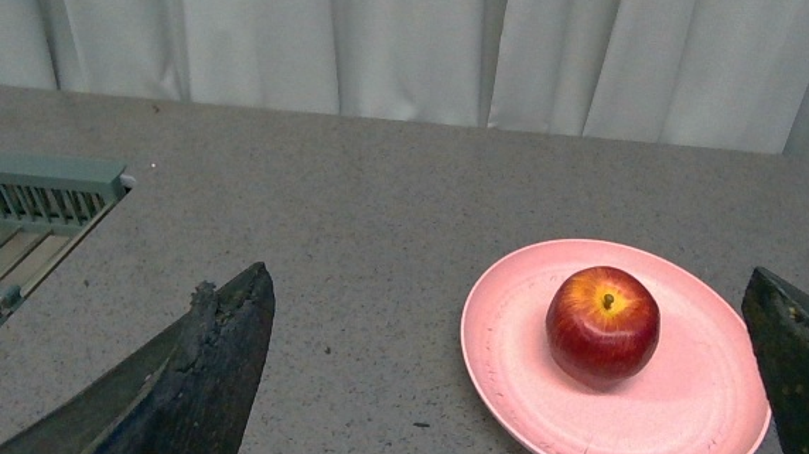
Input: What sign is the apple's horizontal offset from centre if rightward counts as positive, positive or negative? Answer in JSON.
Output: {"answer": "positive"}
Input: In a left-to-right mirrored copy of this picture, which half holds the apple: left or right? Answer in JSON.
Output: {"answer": "left"}
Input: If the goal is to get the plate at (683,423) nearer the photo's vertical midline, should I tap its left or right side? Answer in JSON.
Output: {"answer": "right"}
